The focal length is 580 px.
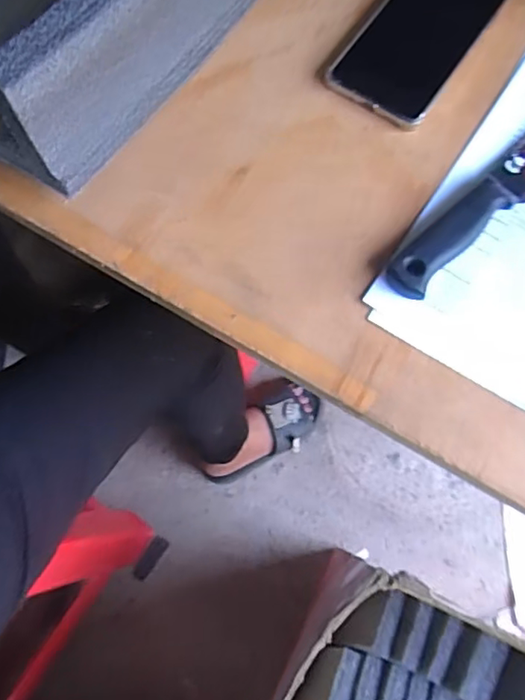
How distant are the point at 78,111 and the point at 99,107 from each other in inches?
0.69

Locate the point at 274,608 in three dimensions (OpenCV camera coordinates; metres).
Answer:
(0.021, 0.428, 1.015)

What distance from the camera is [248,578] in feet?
3.40

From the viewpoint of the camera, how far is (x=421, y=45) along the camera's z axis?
15.71 inches

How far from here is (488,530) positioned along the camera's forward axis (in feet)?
3.39

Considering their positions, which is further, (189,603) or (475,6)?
(189,603)

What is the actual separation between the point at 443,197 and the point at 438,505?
2.593 ft

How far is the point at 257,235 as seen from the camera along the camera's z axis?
383 mm

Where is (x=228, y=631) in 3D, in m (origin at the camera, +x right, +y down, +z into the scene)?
(-0.054, 0.464, 1.014)

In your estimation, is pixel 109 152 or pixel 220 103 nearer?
pixel 109 152

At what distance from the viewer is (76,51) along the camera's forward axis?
0.950ft

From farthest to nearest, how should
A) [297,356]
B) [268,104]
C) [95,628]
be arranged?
[95,628]
[268,104]
[297,356]

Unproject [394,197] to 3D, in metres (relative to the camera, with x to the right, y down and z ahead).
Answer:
(0.090, -0.104, 0.386)

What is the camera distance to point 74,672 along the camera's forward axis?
3.273ft

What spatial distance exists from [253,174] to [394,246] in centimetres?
10.9

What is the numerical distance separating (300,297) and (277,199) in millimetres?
73

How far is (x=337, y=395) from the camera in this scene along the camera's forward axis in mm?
349

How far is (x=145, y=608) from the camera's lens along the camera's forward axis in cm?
103.5

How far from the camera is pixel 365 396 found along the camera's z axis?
347 mm

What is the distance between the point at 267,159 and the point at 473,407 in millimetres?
212

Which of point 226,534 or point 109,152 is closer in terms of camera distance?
point 109,152

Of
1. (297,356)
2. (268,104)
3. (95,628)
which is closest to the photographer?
(297,356)

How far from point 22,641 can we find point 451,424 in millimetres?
959
